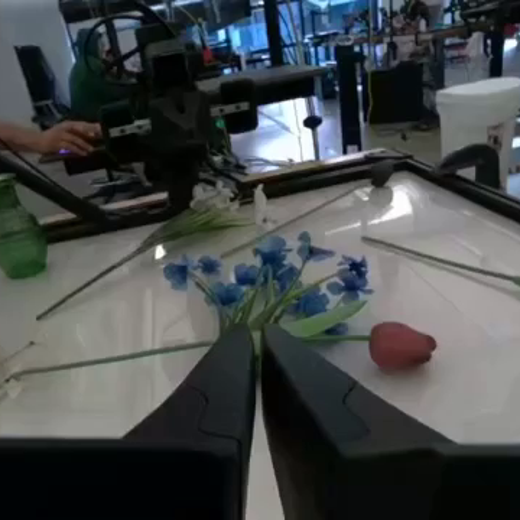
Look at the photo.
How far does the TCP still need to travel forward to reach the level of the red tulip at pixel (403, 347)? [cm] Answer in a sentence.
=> The remaining forward travel before the fingers are even with the red tulip at pixel (403, 347) is 19.4 cm.
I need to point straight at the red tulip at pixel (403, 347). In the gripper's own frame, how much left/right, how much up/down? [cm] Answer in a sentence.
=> Aligning the claw with the red tulip at pixel (403, 347) in the gripper's own frame takes 12.4 cm right and 11.7 cm down.
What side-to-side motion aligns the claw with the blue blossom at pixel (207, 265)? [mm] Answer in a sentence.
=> I need to move sideways to line up with the blue blossom at pixel (207, 265), and the move is 19 mm left.
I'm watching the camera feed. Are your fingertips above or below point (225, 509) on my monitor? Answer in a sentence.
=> In the picture, the fingertips are above point (225, 509).
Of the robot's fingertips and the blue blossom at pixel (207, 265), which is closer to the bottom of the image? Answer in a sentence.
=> The robot's fingertips are nearer the bottom of the image than the blue blossom at pixel (207, 265).
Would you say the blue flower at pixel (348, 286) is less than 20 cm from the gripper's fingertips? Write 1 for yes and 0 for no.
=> 0
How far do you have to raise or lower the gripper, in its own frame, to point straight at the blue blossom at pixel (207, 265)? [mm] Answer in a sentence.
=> For the arm to point straight at the blue blossom at pixel (207, 265), its up/down shift in the gripper's frame is 133 mm down.
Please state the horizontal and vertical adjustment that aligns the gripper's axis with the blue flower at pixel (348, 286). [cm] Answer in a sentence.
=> To center the blue flower at pixel (348, 286) on the tool axis, the gripper moves 10.7 cm right and 10.8 cm down.
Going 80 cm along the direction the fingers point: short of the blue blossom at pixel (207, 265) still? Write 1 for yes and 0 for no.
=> 0
